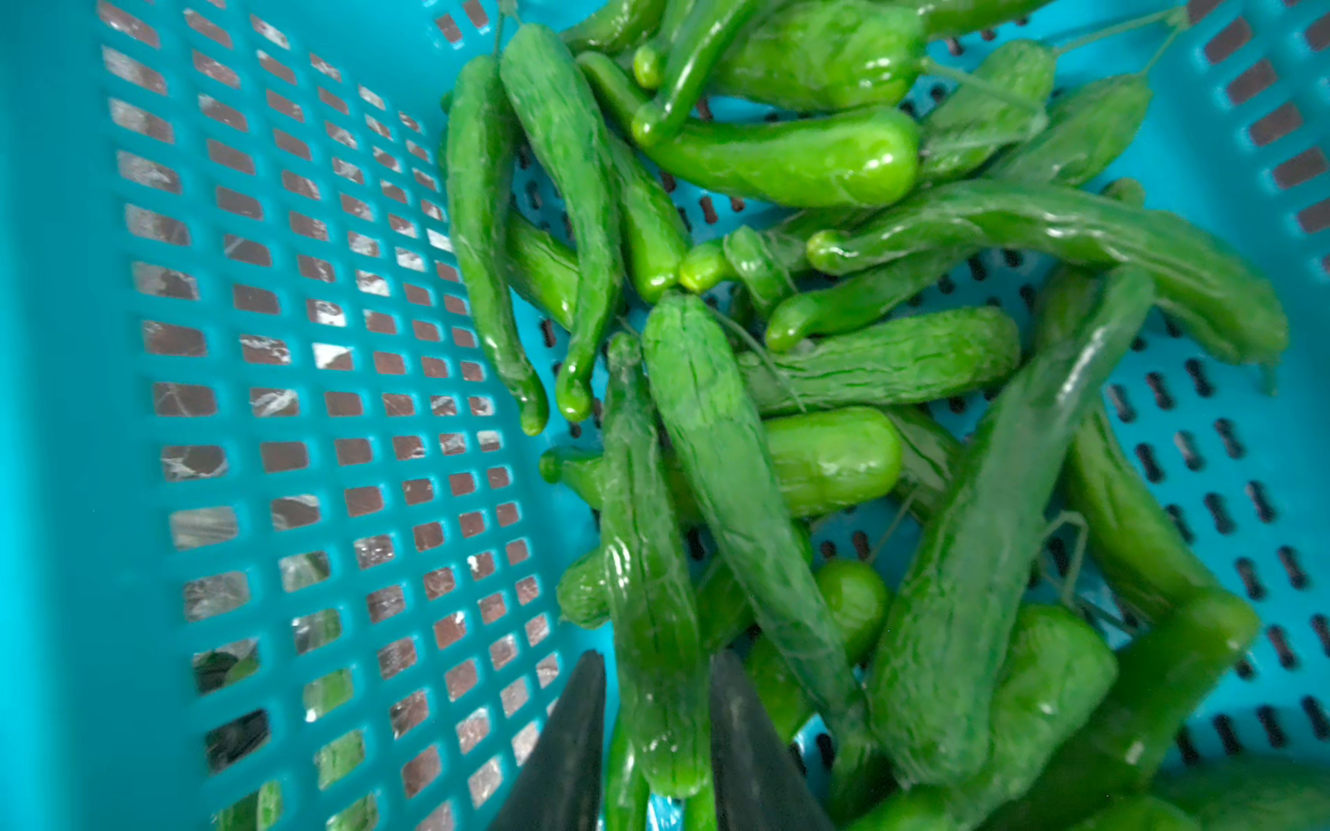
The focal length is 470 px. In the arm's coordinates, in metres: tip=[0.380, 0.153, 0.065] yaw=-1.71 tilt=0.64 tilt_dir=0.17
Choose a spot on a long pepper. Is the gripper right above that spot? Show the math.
Long pepper: pixel (648, 539)
Spot straight below the gripper: (661, 666)
Offset right in the picture ≈ -0.003 m
Offset up in the picture ≈ 0.025 m
Picture right, in the arm's axes = (cos(yaw), sin(yaw)) = (cos(-1.71), sin(-1.71)) = (-0.139, -0.990)
Picture up, in the arm's axes = (-sin(yaw), cos(yaw)) = (0.990, -0.139)
Move = offset right * picture right + offset up * picture up = -0.003 * (-0.139, -0.990) + 0.025 * (0.990, -0.139) = (0.025, -0.001) m
Goal = tip + move = (0.380, 0.153) + (0.025, -0.001) = (0.405, 0.152) m
Distance to move = sqrt(0.025^2 + (-0.001)^2) = 0.025 m
Lined up (within 0.02 m)? 0.025 >= 0.02, so no
